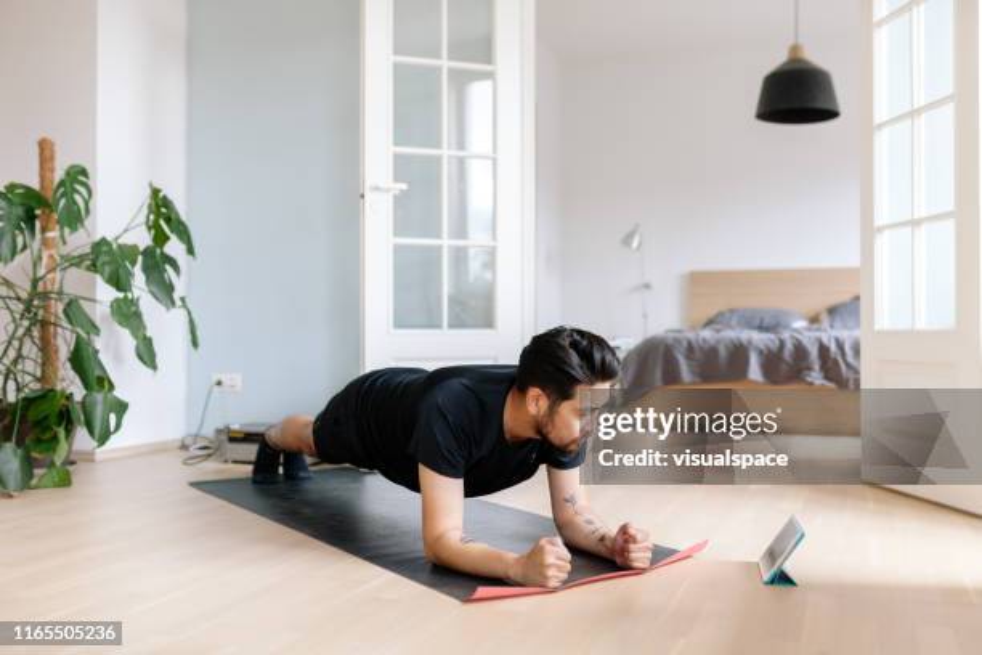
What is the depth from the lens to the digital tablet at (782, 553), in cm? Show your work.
Edges: (792, 516), (780, 585)
Physical size across the view ~ 15.7 cm
Size in pixels = sqrt((792 - 780)**2 + (585 - 516)**2) = 70 px
Focal length ~ 920 px
Depth = focal length * physical size / size in pixels = 920 * 15.7 / 70 = 206.3 cm
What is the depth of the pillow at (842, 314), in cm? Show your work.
Edges: (819, 318), (860, 318)
Physical size across the view ~ 30.1 cm
Size in pixels = 860 - 819 = 41 px
Depth = focal length * physical size / size in pixels = 920 * 30.1 / 41 = 675.4 cm
